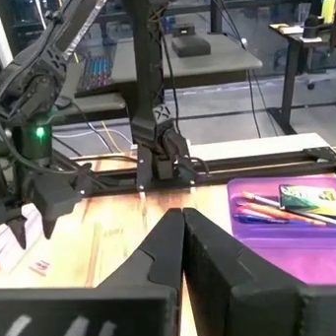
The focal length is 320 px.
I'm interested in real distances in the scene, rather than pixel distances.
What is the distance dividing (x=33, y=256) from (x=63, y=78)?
0.324 m

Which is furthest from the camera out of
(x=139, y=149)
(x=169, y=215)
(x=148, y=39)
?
(x=139, y=149)

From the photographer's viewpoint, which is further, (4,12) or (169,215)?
(4,12)

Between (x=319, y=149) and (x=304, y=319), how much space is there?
2.582 feet

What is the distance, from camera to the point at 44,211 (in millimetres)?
420

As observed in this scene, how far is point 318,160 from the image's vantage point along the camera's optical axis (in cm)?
70.8

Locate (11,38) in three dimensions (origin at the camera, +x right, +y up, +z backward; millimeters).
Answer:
(-1629, 1341, -3213)

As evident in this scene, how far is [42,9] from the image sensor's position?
3.158 meters

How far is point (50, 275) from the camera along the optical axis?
1.677ft

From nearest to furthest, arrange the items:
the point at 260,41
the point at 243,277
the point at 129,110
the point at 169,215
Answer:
the point at 243,277, the point at 169,215, the point at 129,110, the point at 260,41

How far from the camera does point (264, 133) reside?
266.2cm

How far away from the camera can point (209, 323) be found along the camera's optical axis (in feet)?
0.241

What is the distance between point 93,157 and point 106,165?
2.36 inches

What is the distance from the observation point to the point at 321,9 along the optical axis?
2445 millimetres

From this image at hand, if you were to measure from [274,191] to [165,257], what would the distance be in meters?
0.609

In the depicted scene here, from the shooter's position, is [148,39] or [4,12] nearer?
[148,39]

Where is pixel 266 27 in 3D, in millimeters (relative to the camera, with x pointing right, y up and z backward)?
(1039, 1495, -3399)

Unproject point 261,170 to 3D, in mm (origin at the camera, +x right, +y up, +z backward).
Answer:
(201, -4, -699)

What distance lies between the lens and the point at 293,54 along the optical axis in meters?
2.509

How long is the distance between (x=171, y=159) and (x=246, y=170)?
17.3 cm

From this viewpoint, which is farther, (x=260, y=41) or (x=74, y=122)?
(x=260, y=41)

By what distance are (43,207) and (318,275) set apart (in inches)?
15.88

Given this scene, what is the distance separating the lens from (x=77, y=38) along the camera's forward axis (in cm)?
42.1
